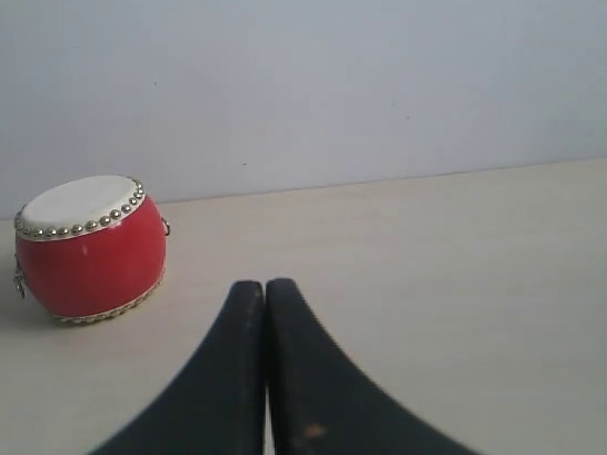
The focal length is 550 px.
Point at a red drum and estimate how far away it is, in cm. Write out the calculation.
Pixel: (90, 235)
Edges: (16, 249), (165, 249)
Size in the image = 165 − 16 = 149 px
Real size ≈ 13.2 cm
Depth = focal length × real size / size in the image = 550 × 13.2 / 149 = 48.7 cm
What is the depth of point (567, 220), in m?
0.546
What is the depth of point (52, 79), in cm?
67.6
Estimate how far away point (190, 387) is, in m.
0.077
